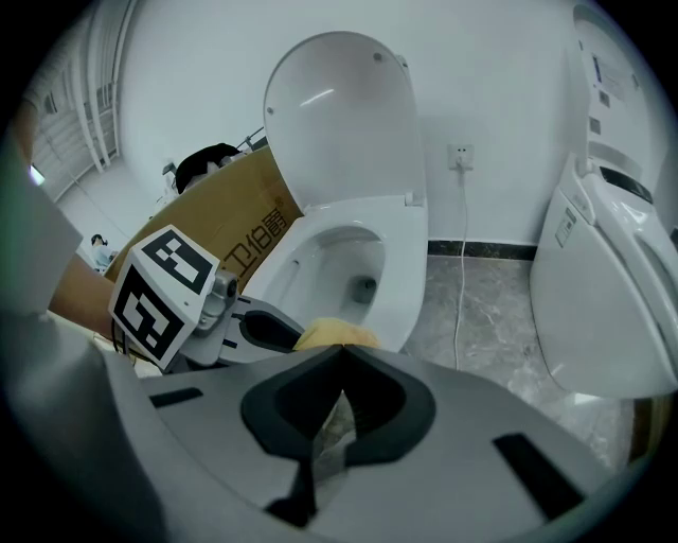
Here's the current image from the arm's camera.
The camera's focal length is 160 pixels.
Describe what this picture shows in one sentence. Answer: A fisheye view from a gripper shows a white toilet against a white wall, with a cardboard box and a gripper bearing black-and-white markers on the left and another white toilet-like fixture on the right.
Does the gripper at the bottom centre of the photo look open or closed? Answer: Closed, or nearly so
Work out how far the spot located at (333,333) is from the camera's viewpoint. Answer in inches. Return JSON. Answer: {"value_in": 6.2}
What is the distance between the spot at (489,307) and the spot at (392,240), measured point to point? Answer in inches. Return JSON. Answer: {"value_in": 21.7}
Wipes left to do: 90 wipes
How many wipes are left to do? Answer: 90 wipes
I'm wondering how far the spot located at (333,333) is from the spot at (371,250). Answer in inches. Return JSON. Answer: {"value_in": 12.7}
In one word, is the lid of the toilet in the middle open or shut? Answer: Open
